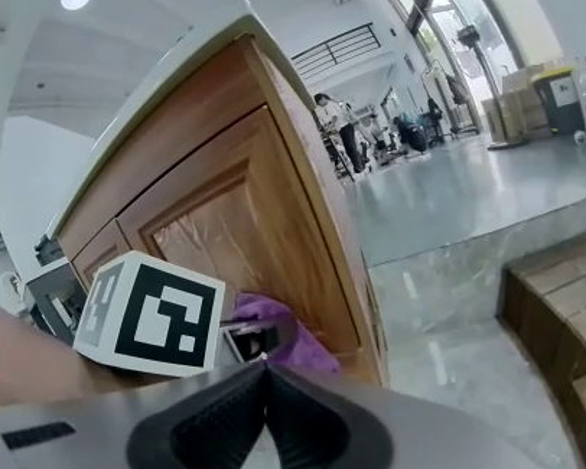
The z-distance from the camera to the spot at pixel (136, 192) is 0.25 m.
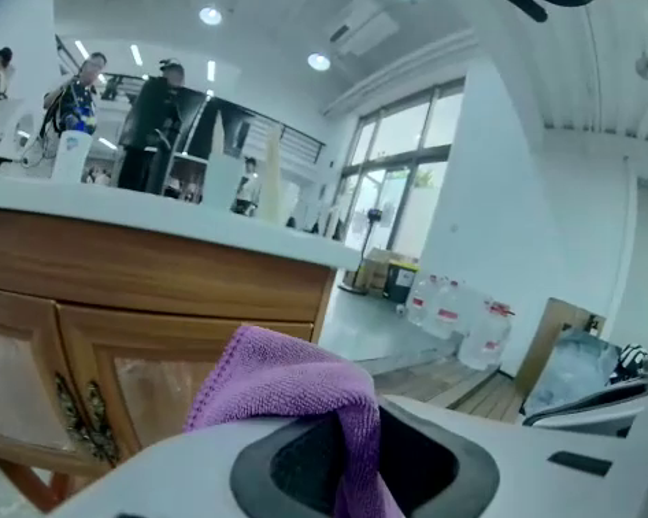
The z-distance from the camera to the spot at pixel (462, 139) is 2.51 m.
